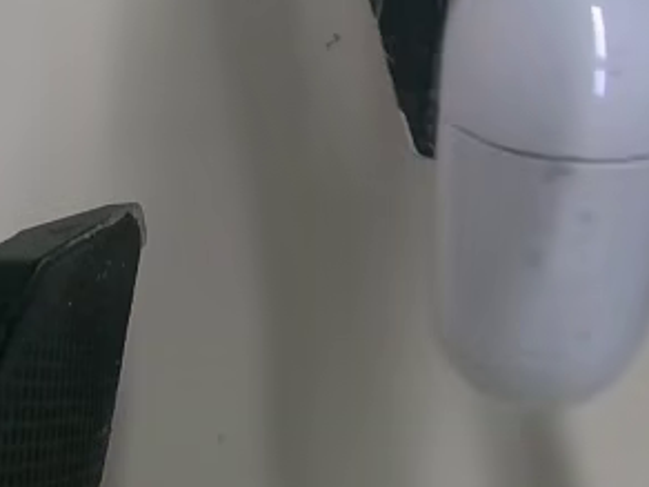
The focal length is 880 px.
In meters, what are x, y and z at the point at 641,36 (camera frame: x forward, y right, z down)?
(0.065, 0.024, -0.016)

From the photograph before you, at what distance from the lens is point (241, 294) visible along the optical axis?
6.76 inches

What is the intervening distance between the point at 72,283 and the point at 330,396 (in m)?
0.09

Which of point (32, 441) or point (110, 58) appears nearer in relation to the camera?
point (32, 441)

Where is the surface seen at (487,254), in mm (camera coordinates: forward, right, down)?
(75, 14, 1)

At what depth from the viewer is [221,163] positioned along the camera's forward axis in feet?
0.61

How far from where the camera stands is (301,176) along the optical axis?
0.604 ft

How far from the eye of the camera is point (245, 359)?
16.6 centimetres

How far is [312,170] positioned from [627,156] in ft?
0.40

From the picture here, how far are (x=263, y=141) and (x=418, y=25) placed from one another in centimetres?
10.9

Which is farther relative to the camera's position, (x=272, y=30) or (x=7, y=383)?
(x=272, y=30)

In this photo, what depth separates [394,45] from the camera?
83 millimetres

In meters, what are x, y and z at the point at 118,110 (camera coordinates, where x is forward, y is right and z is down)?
(0.193, -0.045, -0.029)

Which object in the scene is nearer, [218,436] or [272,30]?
[218,436]

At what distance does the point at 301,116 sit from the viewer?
19.2 cm

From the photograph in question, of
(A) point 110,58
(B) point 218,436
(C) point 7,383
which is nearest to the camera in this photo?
(C) point 7,383

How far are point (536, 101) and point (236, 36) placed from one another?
0.482ft

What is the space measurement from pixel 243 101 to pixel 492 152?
0.13m

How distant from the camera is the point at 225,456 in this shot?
0.516 feet

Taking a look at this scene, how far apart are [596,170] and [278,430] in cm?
10.4

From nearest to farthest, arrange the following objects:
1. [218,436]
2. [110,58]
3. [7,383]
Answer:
[7,383], [218,436], [110,58]

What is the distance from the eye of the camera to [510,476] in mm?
157

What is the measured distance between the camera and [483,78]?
0.07 meters
